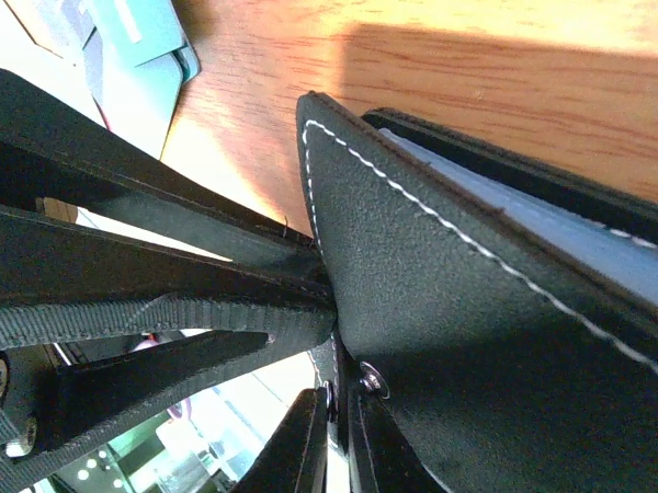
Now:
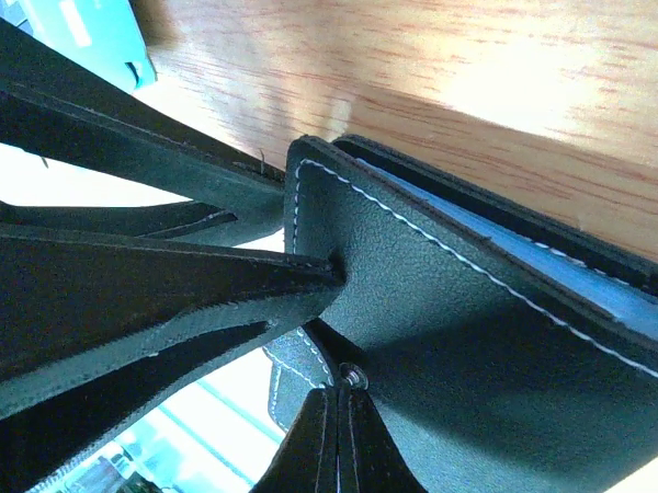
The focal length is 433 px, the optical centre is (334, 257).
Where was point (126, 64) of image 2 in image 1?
[172, 54]
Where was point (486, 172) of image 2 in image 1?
[552, 134]
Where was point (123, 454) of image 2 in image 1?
[208, 451]
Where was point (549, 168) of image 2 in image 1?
[644, 118]
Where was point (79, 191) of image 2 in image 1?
hidden
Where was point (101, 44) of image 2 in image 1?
[149, 38]
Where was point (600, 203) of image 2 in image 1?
out of view
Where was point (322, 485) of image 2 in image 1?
on the gripper
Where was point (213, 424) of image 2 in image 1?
hidden
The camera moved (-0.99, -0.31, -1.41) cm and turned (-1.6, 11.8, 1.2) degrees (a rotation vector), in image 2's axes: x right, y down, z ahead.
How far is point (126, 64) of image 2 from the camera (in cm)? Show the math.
In image 1: (172, 54)
Lens distortion: small
Without the rotation = (172, 54) rotated by (1.6, -11.8, -1.2) degrees = (52, 20)
Disparity in x = 52 - 126 = -74 px
Pixels from centre = 52 - 334 = -282 px
Depth = (focal length * move right - pixels from centre * move ahead) / disparity = (433 * (-0.99) - (-282) * (-1.41)) / (-74) = (-428.67 - 397.62) / (-74) = -826.29 / (-74) = 11.2 cm
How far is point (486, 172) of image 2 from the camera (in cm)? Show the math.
In image 1: (552, 134)
Lens distortion: small
Without the rotation = (552, 134) rotated by (1.6, -11.8, -1.2) degrees = (448, 127)
Disparity in y = 127 - 172 = -45 px
Pixels from centre = 127 - 257 = -130 px
Depth = (focal length * move down - pixels from centre * move ahead) / disparity = (433 * (-0.31) - (-130) * (-1.41)) / (-45) = (-134.23 - 183.3) / (-45) = -317.53 / (-45) = 7.1 cm
